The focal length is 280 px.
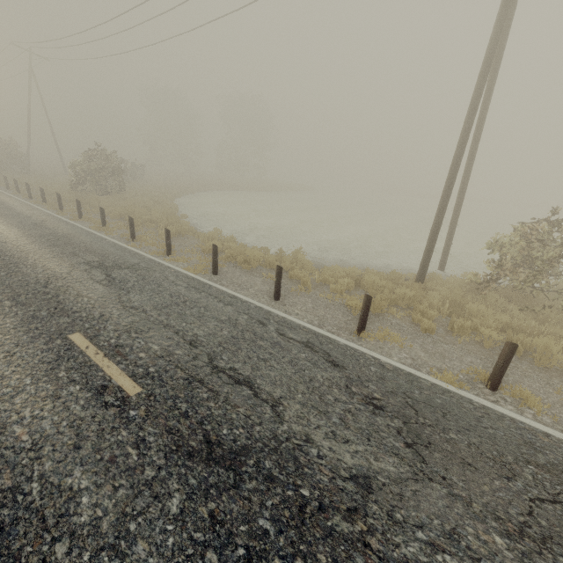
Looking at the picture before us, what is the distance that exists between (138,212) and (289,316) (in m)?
12.1

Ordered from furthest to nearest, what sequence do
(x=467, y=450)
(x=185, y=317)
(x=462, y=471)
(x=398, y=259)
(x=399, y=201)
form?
(x=399, y=201), (x=398, y=259), (x=185, y=317), (x=467, y=450), (x=462, y=471)

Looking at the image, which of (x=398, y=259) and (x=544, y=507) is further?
(x=398, y=259)

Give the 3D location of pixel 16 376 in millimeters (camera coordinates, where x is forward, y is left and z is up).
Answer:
(4219, 3975, -1430)

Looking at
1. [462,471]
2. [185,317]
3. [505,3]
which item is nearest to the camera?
[462,471]

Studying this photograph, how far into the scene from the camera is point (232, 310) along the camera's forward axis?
22.2 ft

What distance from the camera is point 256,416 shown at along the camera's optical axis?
12.9 ft

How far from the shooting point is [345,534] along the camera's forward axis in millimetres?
2746

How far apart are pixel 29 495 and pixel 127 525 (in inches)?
43.3

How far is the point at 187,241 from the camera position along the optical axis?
1271 cm

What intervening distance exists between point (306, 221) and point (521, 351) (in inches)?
696

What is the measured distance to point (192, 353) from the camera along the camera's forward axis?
5.09 meters

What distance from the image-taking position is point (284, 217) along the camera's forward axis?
23047 millimetres

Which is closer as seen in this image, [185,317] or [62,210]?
[185,317]

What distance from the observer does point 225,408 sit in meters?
4.01

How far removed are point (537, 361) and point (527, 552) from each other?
4.71m

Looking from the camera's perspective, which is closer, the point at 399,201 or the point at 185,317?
the point at 185,317

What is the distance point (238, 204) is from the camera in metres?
27.6

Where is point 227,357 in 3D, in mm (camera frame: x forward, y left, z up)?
(5070, 974, -1371)

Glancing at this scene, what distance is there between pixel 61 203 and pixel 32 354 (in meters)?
14.9
